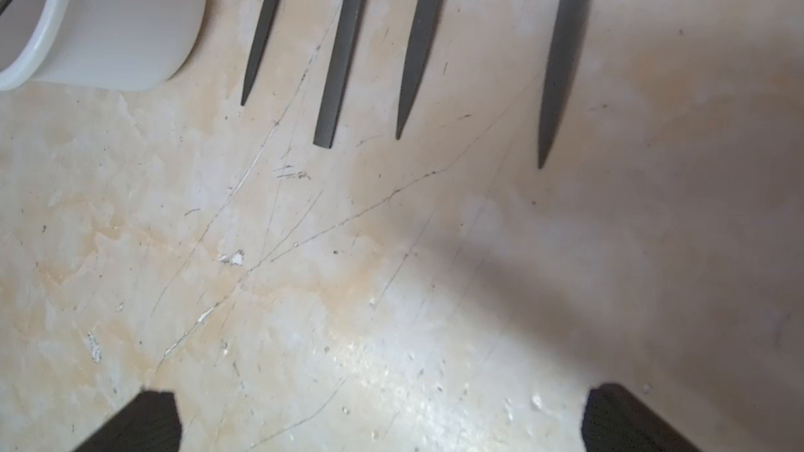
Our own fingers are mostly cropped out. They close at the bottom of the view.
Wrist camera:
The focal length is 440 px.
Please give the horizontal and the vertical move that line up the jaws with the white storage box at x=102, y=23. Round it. 11 centimetres left, 6 centimetres up
